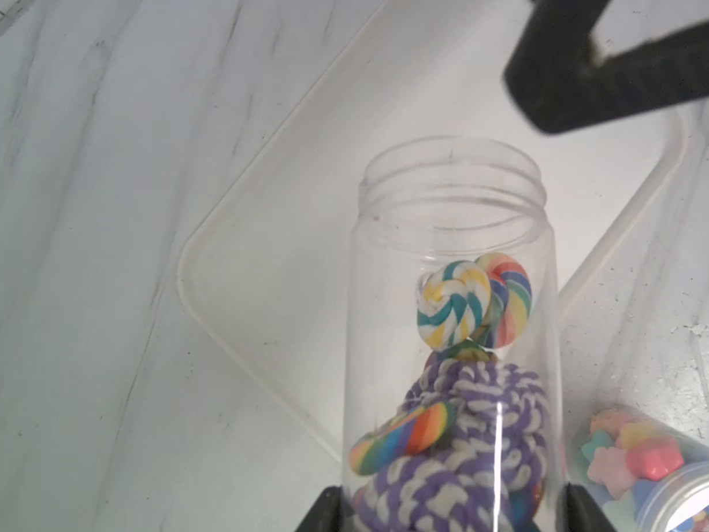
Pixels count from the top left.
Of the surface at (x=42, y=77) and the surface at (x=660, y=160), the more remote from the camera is the surface at (x=42, y=77).
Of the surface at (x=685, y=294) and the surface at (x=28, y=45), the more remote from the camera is the surface at (x=28, y=45).
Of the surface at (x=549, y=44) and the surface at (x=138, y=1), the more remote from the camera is the surface at (x=138, y=1).
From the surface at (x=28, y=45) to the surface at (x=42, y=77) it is 1 inch.
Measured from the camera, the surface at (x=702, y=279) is 8 inches away.
